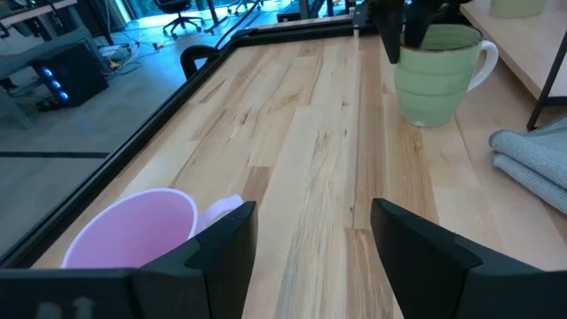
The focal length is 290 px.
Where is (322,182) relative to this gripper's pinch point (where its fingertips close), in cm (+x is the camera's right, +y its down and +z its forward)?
(3.1, 0.4, 21.5)

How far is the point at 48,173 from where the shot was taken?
1.985m

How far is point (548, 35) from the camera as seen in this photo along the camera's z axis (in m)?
0.407

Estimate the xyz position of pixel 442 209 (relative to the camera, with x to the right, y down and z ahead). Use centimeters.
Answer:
(14.7, 4.5, 26.9)

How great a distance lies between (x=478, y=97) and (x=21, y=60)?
343.0cm

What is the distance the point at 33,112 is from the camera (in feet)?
9.529

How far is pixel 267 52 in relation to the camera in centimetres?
69.3

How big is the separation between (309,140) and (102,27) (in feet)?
14.219

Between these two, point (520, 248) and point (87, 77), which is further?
point (87, 77)

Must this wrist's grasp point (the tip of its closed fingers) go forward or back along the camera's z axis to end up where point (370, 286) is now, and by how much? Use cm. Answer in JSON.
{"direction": "forward", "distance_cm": 11.6}

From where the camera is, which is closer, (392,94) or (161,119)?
(392,94)

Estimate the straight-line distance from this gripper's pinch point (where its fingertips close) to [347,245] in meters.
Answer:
0.164

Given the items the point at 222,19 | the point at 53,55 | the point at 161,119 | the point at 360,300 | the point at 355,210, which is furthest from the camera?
the point at 222,19

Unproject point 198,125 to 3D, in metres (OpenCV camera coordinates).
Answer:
(-0.146, -0.061, 0.472)

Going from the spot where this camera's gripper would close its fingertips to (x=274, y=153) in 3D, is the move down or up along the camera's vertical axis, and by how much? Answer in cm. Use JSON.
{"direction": "up", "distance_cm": 3.0}

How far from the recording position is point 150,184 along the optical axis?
0.373m

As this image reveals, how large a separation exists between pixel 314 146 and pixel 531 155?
0.732 ft

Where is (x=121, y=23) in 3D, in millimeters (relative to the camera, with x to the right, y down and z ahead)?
(-2636, -2224, 4547)

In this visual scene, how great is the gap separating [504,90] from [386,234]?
0.435m

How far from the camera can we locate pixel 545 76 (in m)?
0.329

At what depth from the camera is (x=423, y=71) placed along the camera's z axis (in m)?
0.311

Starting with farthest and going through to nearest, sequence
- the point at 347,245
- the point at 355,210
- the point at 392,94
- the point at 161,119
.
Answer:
the point at 161,119 > the point at 392,94 > the point at 355,210 > the point at 347,245

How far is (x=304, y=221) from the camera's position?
0.943ft

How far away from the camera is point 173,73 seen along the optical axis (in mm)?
3118

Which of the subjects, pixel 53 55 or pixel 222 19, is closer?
pixel 53 55

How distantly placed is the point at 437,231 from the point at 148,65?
13.241 ft

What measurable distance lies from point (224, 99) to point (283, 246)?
0.345m
